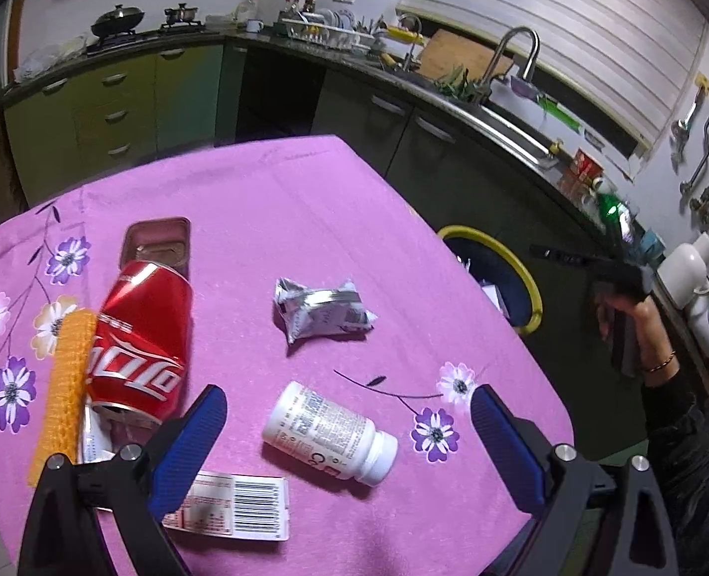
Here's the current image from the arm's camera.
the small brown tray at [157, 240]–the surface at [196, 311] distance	91 millimeters
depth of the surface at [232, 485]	126 millimeters
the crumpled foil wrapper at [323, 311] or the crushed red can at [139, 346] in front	The crushed red can
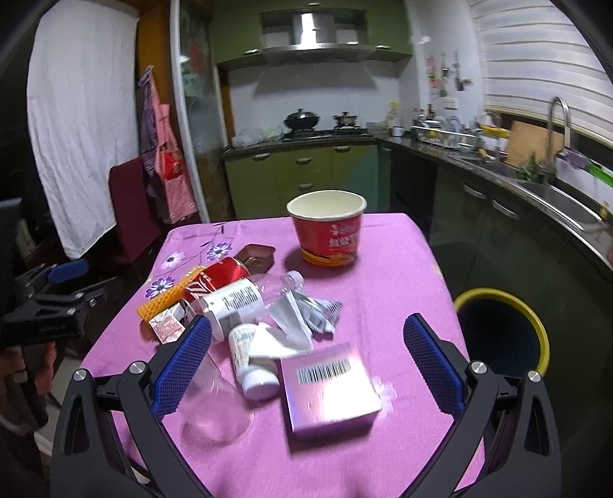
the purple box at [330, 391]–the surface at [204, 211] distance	1420 millimeters
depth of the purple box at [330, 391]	180 millimeters
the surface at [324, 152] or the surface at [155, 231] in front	The surface at [155, 231]
